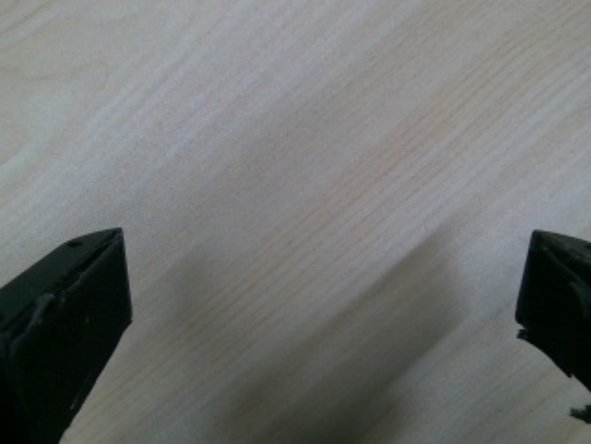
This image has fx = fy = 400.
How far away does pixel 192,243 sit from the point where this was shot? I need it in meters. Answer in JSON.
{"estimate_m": 0.113}
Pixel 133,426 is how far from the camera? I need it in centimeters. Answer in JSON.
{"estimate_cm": 10.9}
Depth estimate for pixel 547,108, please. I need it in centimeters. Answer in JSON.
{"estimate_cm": 12.0}
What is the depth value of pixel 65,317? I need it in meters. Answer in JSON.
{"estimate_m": 0.064}
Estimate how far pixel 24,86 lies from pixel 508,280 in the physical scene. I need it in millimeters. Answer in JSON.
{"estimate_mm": 152}
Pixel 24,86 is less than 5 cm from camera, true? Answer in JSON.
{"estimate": false}
